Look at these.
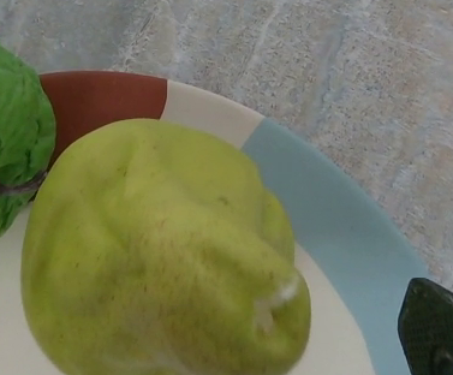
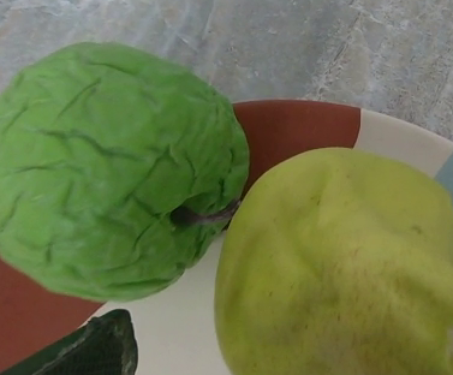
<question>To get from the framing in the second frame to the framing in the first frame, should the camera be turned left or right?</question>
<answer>right</answer>
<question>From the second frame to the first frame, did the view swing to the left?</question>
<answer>no</answer>
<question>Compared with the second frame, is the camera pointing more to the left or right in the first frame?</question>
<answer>right</answer>
